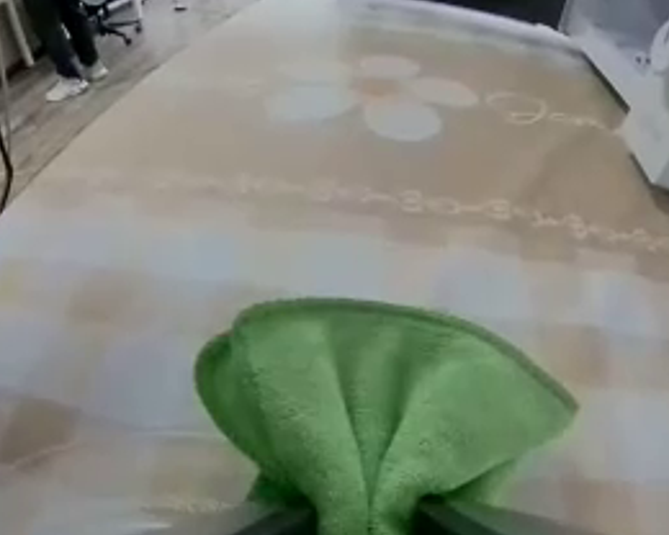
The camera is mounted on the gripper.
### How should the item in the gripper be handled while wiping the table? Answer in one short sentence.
Keep a firm grip on the bunched cloth and sweep its loose edge lightly across the table.

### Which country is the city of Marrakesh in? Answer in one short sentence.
Marrakesh is in Morocco.

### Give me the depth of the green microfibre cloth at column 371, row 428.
4.0 inches.

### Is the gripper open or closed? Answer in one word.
Closed

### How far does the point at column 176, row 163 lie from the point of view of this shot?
9.8 inches.

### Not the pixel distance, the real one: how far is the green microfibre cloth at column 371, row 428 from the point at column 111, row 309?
5.3 inches.

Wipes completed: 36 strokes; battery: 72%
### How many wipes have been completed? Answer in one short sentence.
36 strokes have been completed.

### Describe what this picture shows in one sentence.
A gripper holds a bunched green cloth over a table with a beige and white checked, flower-patterned cover, while a person's legs and an office chair are visible in the background.

